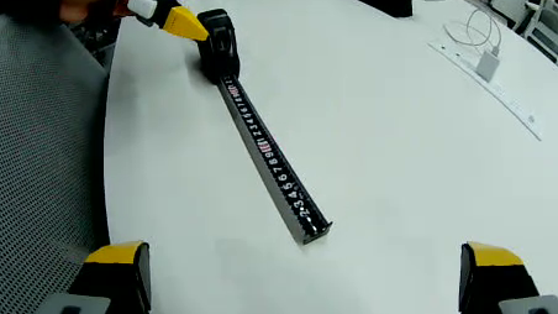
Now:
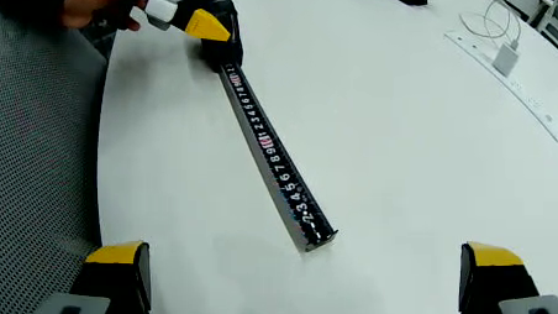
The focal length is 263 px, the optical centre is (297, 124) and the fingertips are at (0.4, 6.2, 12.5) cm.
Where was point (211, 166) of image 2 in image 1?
[214, 170]
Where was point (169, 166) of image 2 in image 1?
[174, 170]
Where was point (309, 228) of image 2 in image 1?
[306, 222]
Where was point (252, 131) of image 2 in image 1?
[251, 137]
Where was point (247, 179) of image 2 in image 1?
[247, 183]
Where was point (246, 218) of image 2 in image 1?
[248, 216]
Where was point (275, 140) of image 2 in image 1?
[273, 145]
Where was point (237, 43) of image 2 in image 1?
[235, 57]
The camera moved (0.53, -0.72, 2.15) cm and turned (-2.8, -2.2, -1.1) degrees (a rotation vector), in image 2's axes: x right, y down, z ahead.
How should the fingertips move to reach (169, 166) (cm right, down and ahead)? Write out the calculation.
Match in image 1: (174, 170)
Lens distortion: large, but it mostly cancels out here
Corrected for the turn = (174, 170) rotated by (2.8, 2.2, 1.1) degrees = (186, 154)
Disparity in x = 186 - 169 = 17 px
Pixels from centre = 186 - 297 = -111 px
Depth = (focal length * move right - pixels from centre * move ahead) / disparity = (263 * 0.53 - (-111) * 2.15) / 17 = (139.39 - (-238.65)) / 17 = 378.04 / 17 = 22.2 cm
Right of the camera: about -11.9 cm
Down from the camera: about 3.9 cm
From the fingertips = (right, down, depth) - fingertips = (-11.9, 3.9, 22.2) - (0.4, 6.2, 12.5) = (-12.3, -2.3, 9.7) cm
Would closing now pinch that exact spot? no
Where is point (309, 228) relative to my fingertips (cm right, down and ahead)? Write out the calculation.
Match in image 1: (306, 222)
Lens distortion: small
Corrected for the turn = (306, 222) rotated by (2.8, 2.2, 1.1) degrees = (314, 208)
Disparity in y = 208 - 228 = -20 px
Pixels from centre = 208 - 124 = 84 px
Depth = (focal length * move down - pixels from centre * move ahead) / disparity = (263 * (-0.72) - 84 * 2.15) / (-20) = (-189.36 - 180.6) / (-20) = -369.96 / (-20) = 18.5 cm
Right of the camera: about 0.9 cm
Down from the camera: about 7.8 cm
From the fingertips = (right, down, depth) - fingertips = (0.9, 7.8, 18.5) - (0.4, 6.2, 12.5) = (0.5, 1.6, 6.0) cm
Would closing now pinch that exact spot? no
